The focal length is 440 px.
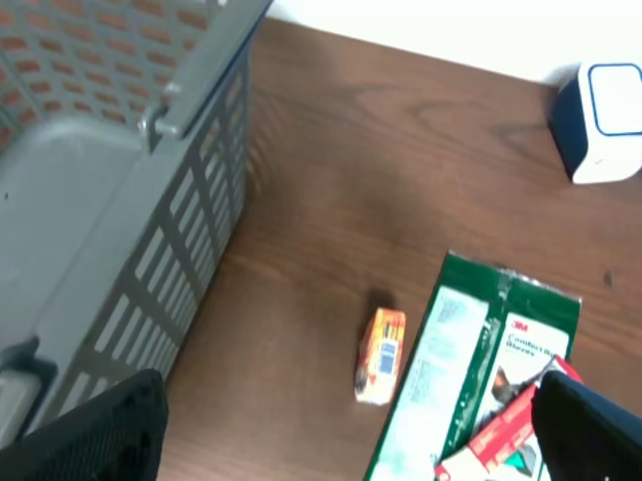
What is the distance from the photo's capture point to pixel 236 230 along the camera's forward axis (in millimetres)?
453

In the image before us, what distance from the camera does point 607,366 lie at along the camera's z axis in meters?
0.417

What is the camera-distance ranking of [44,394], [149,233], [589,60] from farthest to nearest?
[589,60] → [149,233] → [44,394]

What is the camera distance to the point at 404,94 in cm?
54.2

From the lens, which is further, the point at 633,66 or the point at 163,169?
the point at 633,66

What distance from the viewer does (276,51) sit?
558 millimetres

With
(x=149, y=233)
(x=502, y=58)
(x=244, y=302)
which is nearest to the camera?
(x=149, y=233)

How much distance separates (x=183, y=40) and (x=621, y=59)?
0.466 metres

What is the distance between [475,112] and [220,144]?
38.4cm

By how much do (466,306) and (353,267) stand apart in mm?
118

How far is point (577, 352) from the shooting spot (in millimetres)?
421

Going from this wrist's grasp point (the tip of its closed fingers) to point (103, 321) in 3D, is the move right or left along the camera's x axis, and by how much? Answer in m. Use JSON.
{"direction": "left", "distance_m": 0.093}

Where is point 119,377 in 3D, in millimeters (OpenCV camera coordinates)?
(-107, 73, 237)

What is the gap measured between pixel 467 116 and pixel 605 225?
0.677ft

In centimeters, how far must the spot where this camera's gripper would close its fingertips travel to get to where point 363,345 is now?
30.8

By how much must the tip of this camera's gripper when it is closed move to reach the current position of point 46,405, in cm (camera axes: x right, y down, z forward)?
(-9.6, 2.2, 5.4)

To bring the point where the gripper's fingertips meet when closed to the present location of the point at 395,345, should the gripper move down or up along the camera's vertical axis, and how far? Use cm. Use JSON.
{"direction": "down", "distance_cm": 5.5}

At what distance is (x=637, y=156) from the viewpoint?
0.461 metres

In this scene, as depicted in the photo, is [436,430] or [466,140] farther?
[466,140]

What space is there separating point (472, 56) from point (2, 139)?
54.6 cm

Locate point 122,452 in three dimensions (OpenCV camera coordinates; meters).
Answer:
(-0.037, 0.040, 0.083)

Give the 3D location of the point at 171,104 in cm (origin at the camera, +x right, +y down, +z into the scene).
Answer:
(-6.7, -6.1, 19.8)

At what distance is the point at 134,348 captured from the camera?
0.246 m

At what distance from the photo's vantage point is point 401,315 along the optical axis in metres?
0.376

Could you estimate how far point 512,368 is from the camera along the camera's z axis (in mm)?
387

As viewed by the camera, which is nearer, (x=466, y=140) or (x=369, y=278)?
(x=369, y=278)

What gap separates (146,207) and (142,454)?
0.376 ft
